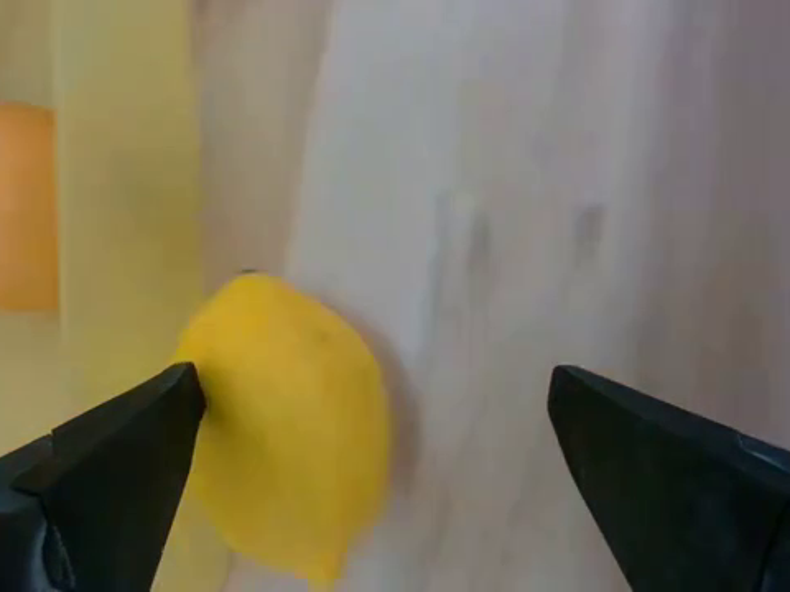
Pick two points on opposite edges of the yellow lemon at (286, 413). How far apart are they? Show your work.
Physical span ≈ 5.7 cm
Edge pixels: (217, 530), (343, 318)
Apparent span = √((343 − 217)² + (530 − 318)²) = 247 px
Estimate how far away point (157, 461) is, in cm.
8.6
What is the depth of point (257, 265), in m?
0.160
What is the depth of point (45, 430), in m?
0.171
